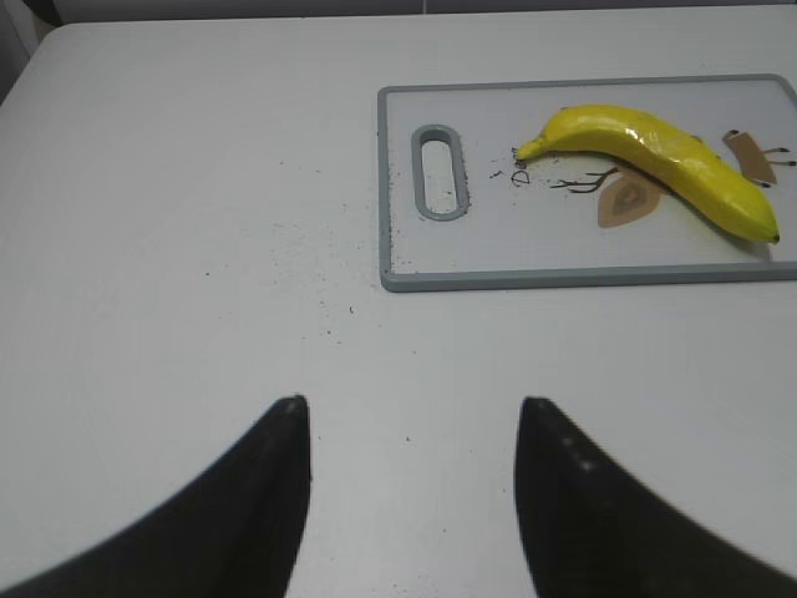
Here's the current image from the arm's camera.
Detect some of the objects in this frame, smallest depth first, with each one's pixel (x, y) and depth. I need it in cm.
gray cutting board: [517, 234]; 43.6 cm
yellow banana: [653, 145]; 44.2 cm

